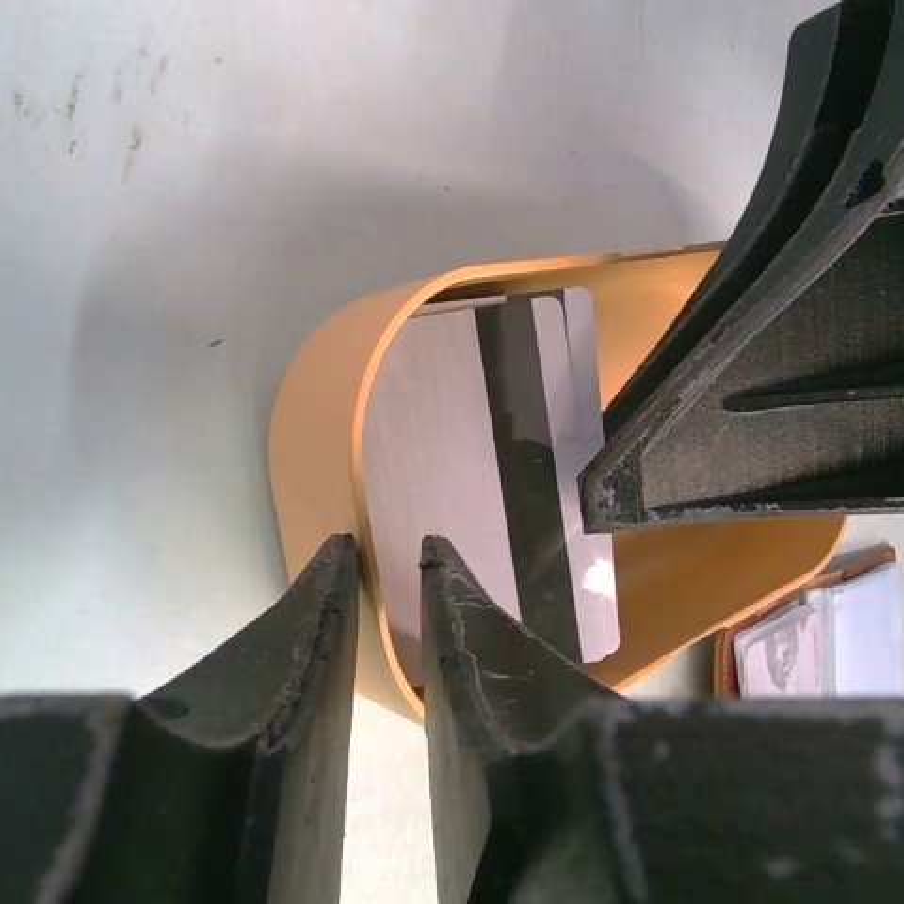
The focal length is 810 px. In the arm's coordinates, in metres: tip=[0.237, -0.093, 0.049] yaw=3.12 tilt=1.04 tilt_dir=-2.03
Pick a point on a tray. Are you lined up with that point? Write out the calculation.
Tray: at (319, 434)
Where the gripper would land, going straight down: (278, 537)
Offset right in the picture ≈ -0.007 m, ignoring height (the point only appears right of the landing spot because of the viewpoint)
Offset up in the picture ≈ 0.023 m
Picture right, in the arm's axes = (cos(yaw), sin(yaw)) = (cos(3.12), sin(3.12)) = (-1.000, 0.022)
Picture up, in the arm's axes = (-sin(yaw), cos(yaw)) = (-0.022, -1.000)
Move = offset right * picture right + offset up * picture up = -0.007 * (-1.000, 0.022) + 0.023 * (-0.022, -1.000) = (0.006, -0.023) m
Goal = tip + move = (0.237, -0.093) + (0.006, -0.023) = (0.243, -0.116) m
Length of the move = sqrt(0.006^2 + (-0.023)^2) = 0.024 m
Lined up (within 0.02 m)? 0.024 >= 0.02, so no
